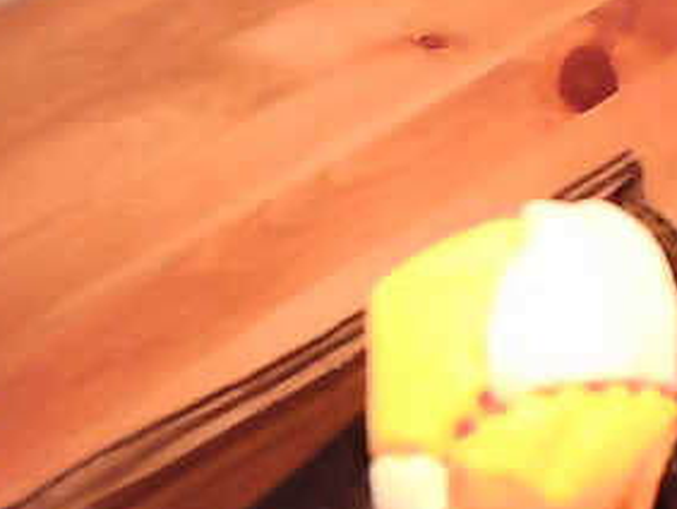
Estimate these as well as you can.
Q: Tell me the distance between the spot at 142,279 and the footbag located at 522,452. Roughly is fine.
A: 35 centimetres
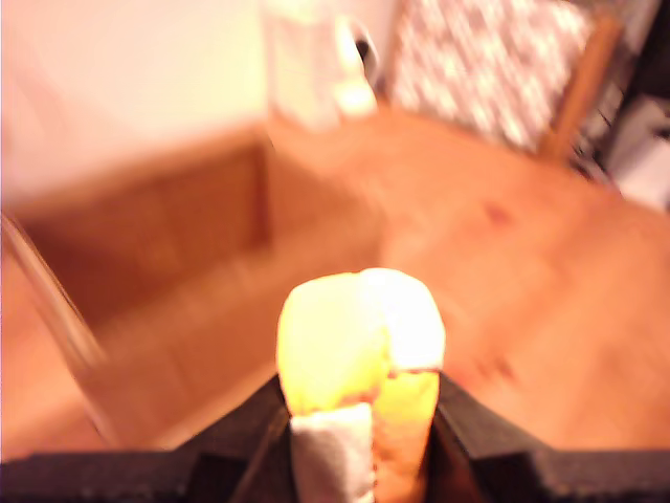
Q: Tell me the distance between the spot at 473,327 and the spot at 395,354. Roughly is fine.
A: 43 centimetres
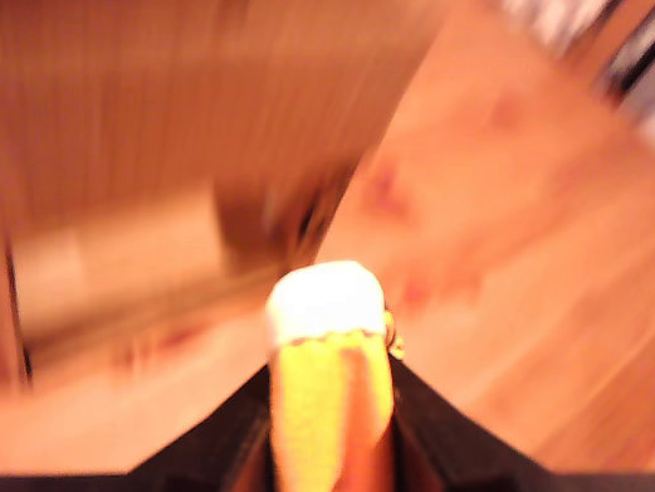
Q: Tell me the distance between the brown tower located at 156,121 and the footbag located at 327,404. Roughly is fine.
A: 11 centimetres
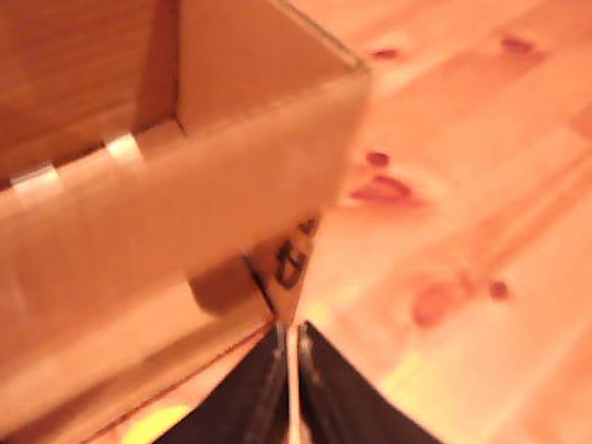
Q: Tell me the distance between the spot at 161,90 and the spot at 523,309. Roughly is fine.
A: 23 centimetres
